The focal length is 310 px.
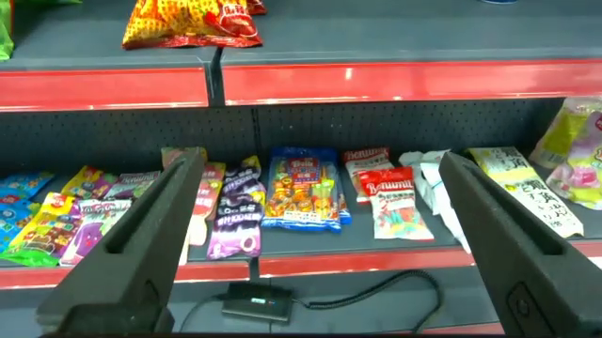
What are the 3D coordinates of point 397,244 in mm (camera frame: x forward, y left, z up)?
(616, -193, -135)

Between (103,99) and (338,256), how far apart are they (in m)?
0.464

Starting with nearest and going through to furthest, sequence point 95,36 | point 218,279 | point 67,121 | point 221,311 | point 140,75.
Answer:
point 140,75 → point 95,36 → point 218,279 → point 67,121 → point 221,311

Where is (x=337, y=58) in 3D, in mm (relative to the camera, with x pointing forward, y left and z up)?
(322, -39, 123)

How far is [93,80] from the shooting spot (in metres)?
0.318

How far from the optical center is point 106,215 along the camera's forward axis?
0.647 meters

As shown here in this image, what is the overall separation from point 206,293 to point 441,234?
2.272 feet

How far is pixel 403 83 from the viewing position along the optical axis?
0.329m

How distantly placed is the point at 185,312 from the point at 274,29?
2.756 ft

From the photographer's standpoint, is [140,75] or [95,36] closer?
[140,75]

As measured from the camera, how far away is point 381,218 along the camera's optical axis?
0.642 meters

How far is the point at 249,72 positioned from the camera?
31.9cm

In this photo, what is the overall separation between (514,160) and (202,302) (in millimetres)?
940

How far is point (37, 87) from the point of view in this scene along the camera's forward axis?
0.318 metres

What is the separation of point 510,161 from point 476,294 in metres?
0.443

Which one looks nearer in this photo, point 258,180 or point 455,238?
point 455,238

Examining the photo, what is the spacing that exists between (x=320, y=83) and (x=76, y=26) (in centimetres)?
32.8

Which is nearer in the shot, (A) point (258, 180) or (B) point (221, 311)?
(A) point (258, 180)

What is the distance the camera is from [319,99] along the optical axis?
12.95 inches

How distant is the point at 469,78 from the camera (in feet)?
1.081

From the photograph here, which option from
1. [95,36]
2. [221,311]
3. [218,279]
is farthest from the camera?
[221,311]

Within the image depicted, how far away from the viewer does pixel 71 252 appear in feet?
2.026

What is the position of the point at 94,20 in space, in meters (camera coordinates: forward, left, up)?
(0.410, 0.274, 0.209)
